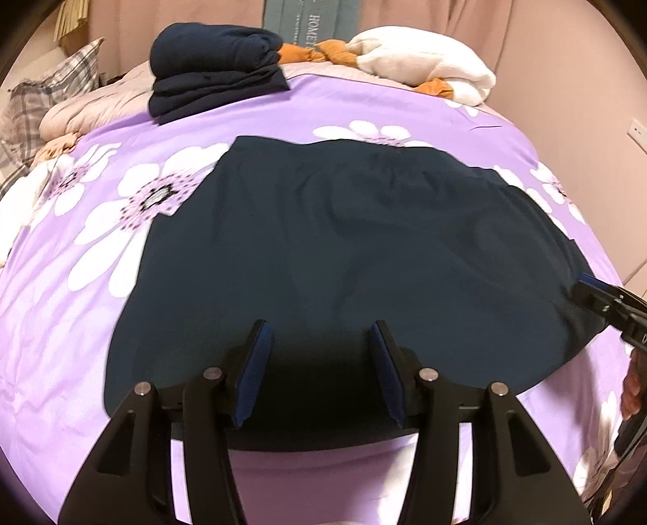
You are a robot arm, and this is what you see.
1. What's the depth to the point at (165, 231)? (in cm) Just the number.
17.0
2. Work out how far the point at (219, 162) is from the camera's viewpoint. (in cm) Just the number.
24.1
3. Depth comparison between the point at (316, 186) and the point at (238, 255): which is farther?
point at (316, 186)
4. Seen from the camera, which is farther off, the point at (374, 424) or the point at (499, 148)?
point at (499, 148)
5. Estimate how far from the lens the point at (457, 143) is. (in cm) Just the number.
44.4
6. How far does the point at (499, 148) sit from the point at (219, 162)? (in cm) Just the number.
67.1
